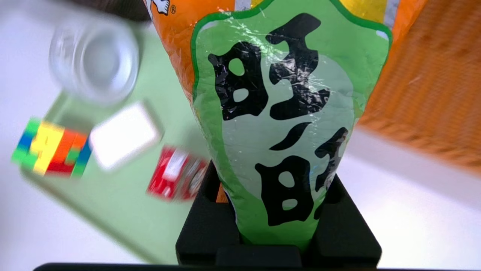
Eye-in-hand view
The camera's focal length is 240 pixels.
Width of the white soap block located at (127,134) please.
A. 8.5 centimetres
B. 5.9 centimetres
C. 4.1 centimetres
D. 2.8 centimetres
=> A
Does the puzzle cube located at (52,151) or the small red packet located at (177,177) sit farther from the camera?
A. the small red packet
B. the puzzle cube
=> B
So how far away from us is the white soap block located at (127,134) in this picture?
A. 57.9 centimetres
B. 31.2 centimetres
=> B
